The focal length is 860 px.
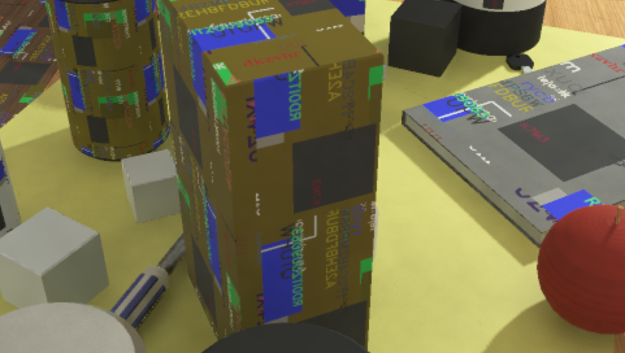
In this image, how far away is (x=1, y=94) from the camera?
2.242m

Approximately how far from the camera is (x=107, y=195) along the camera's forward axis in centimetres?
55.2

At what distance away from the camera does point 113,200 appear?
1.796 feet

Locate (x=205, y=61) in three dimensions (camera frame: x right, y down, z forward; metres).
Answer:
(-0.041, -0.044, 0.329)

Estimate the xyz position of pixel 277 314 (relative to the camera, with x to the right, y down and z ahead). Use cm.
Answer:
(-1.6, 6.3, 39.2)

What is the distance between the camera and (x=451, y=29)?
66.3 cm

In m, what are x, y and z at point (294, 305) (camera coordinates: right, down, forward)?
(-0.008, 0.059, 0.393)

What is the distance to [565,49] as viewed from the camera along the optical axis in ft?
2.318

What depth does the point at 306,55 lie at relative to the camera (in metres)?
0.330

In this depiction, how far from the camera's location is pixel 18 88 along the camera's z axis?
7.422ft

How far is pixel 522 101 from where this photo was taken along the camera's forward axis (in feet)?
2.029

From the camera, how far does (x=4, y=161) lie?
47.7 cm
